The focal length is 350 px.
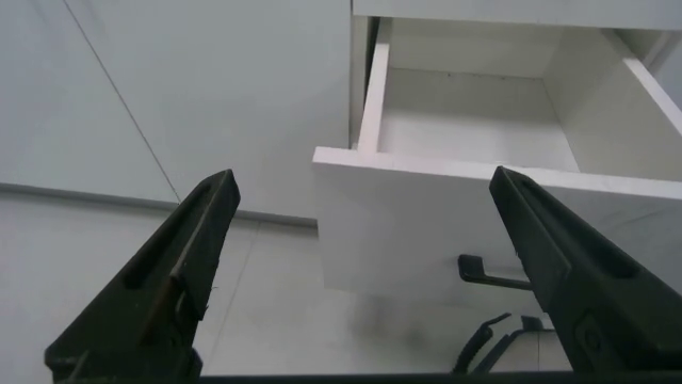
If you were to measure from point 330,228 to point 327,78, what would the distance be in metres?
0.249

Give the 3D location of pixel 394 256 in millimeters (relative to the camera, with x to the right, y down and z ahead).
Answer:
(57, 57, 323)

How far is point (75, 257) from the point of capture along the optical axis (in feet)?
2.500

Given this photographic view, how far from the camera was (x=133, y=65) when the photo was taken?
1.626ft

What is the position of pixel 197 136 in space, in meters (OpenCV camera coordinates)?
(-0.224, -0.097, 0.580)

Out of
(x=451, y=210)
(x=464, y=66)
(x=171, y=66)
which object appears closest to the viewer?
(x=451, y=210)

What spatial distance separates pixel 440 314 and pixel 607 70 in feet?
1.556

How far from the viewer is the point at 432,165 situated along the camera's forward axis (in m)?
0.244

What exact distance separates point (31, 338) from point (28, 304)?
78 mm

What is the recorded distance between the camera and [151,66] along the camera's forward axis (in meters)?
0.493

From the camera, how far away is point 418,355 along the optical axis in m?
0.618

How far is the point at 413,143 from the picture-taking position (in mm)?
500

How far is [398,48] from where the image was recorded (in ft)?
1.958

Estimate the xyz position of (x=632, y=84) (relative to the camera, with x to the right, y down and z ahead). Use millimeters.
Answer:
(337, -123, 380)

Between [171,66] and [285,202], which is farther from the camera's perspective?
[285,202]

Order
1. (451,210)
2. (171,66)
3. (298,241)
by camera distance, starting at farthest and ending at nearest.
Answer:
(298,241) → (171,66) → (451,210)

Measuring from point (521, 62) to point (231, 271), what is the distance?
67.6 centimetres

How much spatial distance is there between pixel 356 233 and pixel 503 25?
1.493 ft

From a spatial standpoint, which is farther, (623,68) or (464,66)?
(464,66)

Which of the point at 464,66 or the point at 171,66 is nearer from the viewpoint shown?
the point at 171,66

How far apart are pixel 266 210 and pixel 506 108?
471 mm

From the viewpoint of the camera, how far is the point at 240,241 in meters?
0.781

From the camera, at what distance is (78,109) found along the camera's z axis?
573 mm
